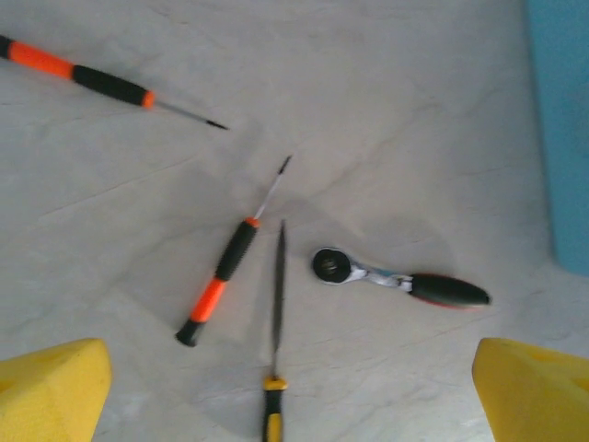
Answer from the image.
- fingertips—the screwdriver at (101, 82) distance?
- 20.8 centimeters
